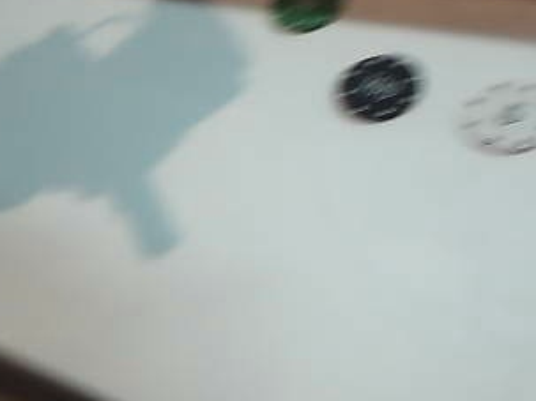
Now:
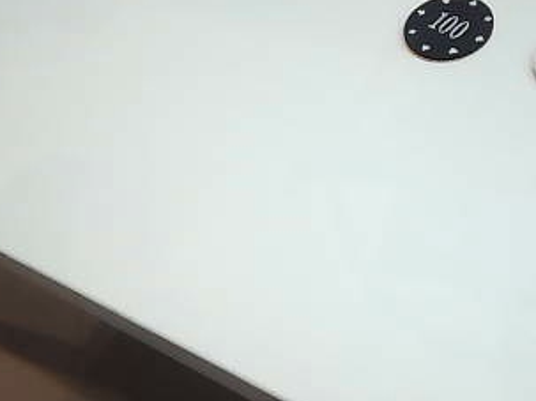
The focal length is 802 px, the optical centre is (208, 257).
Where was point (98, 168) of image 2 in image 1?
[52, 251]
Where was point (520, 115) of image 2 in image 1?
[449, 175]
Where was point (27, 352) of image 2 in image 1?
[13, 391]
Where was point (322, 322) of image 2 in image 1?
[276, 395]
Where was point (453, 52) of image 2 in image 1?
[382, 113]
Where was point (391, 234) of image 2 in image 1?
[336, 302]
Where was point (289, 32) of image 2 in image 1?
[226, 101]
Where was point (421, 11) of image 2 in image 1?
[350, 73]
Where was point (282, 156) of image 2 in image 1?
[227, 228]
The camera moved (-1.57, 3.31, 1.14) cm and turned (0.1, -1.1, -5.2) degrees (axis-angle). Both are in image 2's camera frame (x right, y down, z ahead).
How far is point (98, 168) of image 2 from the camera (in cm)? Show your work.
Same point in image 1: (52, 251)
Lens distortion: small
Corrected for the turn = (52, 251) rotated by (-0.1, 1.1, 5.2) degrees = (69, 239)
Shift in y = 239 − 168 = 71 px
Pixels from centre = 239 − 257 = -18 px
Depth = (focal length × move down − pixels from centre × move ahead) ÷ shift = (802 × 3.31 − (-18) × 1.14) ÷ 71 = (2654.62 − (-20.52)) ÷ 71 = 2675.14 ÷ 71 = 37.7 cm
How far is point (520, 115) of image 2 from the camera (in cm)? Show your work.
Same point in image 1: (449, 175)
Lens distortion: small
Corrected for the turn = (449, 175) rotated by (-0.1, 1.1, 5.2) degrees = (472, 199)
Shift in y = 199 − 115 = 84 px
Pixels from centre = 199 − 257 = -58 px
Depth = (focal length × move down − pixels from centre × move ahead) ÷ shift = (802 × 3.31 − (-58) × 1.14) ÷ 84 = (2654.62 − (-66.12)) ÷ 84 = 2720.74 ÷ 84 = 32.4 cm
